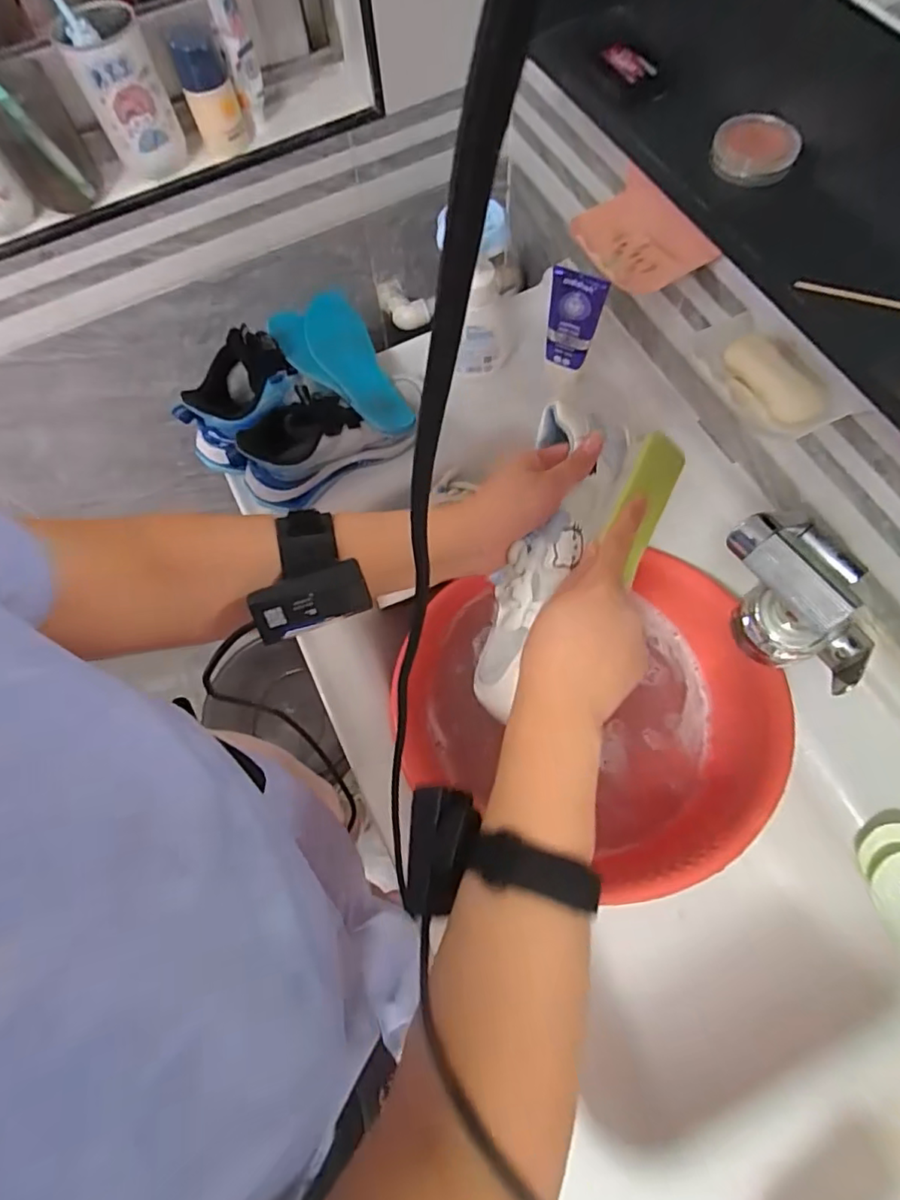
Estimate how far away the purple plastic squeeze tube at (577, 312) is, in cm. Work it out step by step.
Opposite edges: (583, 272), (554, 366)
Actual size ≈ 10.7 cm
Apparent size = √((583 - 554)² + (366 - 272)²) = 98 px
Focal length ≈ 570 px
Depth = focal length × actual size / apparent size = 570 × 10.7 / 98 = 62.2 cm
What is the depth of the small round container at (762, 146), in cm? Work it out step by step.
Opposite edges: (710, 150), (801, 150)
Actual size ≈ 6.4 cm
Apparent size = 801 - 710 = 91 px
Depth = focal length × actual size / apparent size = 570 × 6.4 / 91 = 40.1 cm
